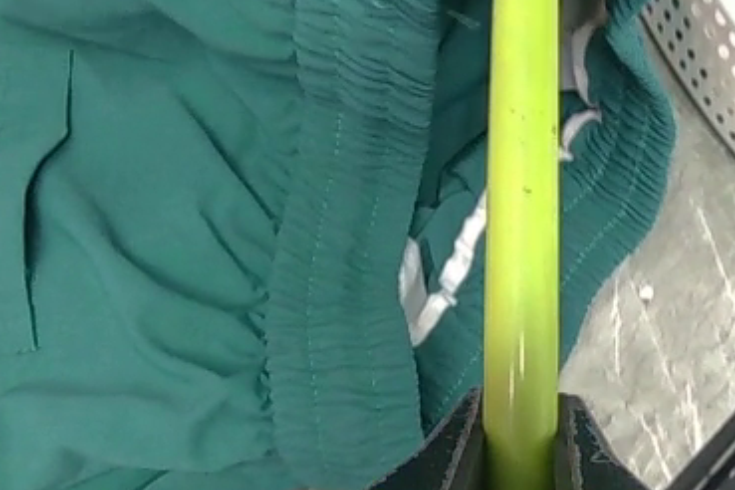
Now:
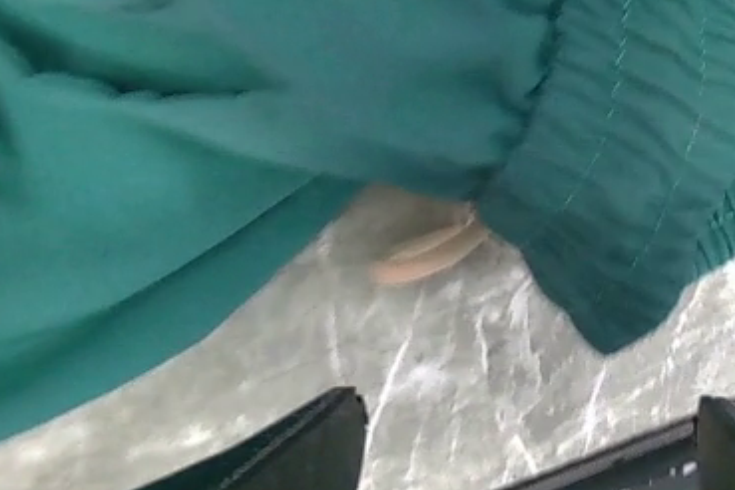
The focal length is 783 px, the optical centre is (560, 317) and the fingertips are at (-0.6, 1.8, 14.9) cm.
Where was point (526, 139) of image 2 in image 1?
[275, 429]
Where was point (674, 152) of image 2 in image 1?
[366, 392]
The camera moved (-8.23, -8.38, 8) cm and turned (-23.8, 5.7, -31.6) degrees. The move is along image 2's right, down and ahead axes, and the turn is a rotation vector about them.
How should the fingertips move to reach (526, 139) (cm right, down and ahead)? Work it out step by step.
In image 1: (275, 429)
Lens distortion: small
Corrected for the turn = (275, 429) rotated by (23.8, -5.7, 31.6) degrees = (238, -102)
Disparity in x = 238 - 526 = -288 px
Pixels from centre = 238 - 560 = -322 px
Depth = (focal length × move right - pixels from centre × move ahead) / disparity = (783 × (-8.23) - (-322) × 8) / (-288) = (-6444.09 - (-2576)) / (-288) = -3868.09 / (-288) = 13.4 cm
Right of the camera = (x - centre x) × depth / focal length = (526 - 560) × 13.4 / 783 = -0.6 cm
Down from the camera = (y - centre y) × depth / focal length = (139 - 317) × 13.4 / 783 = -3.0 cm
Offset = (right, down, depth) - fingertips = (-0.6, -3.0, 13.4) - (-0.6, 1.8, 14.9) = (0.0, -4.8, -1.5) cm
Would the fingertips close on that exact spot? no
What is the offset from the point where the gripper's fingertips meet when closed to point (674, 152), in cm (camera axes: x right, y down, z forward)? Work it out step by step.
In image 1: (366, 392)
Lens distortion: small
Corrected for the turn = (366, 392) rotated by (23.8, -5.7, 31.6) degrees = (348, -81)
Disparity in x = 348 - 674 = -326 px
Pixels from centre = 348 - 560 = -212 px
Depth = (focal length × move right - pixels from centre × move ahead) / disparity = (783 × (-8.23) - (-212) × 8) / (-326) = (-6444.09 - (-1696)) / (-326) = -4748.09 / (-326) = 14.6 cm
Right of the camera = (x - centre x) × depth / focal length = (674 - 560) × 14.6 / 783 = 2.1 cm
Down from the camera = (y - centre y) × depth / focal length = (152 - 317) × 14.6 / 783 = -3.1 cm
Offset = (right, down, depth) - fingertips = (2.1, -3.1, 14.6) - (-0.6, 1.8, 14.9) = (2.7, -4.9, -0.3) cm
Would the fingertips close on that exact spot? no
